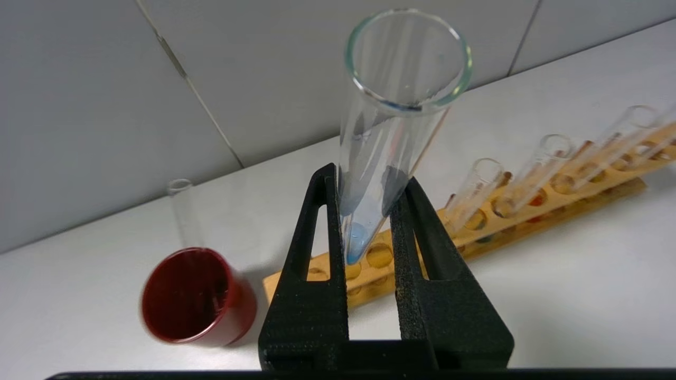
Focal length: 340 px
### Is the surface at (87, 58) located more distant from the camera compared to the surface at (69, 287)? True or false?
False

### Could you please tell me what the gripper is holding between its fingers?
A clear glass test tube is held between the gripper's black fingers.

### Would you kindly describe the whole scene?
A black two-fingered gripper holds a clear test tube above a light-coloured surface. Behind it is a long wooden rack with several other clear tubes standing in its holes, and a red cup sits to the left. Plain grey panels form the background.

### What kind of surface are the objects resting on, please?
A plain white tabletop.

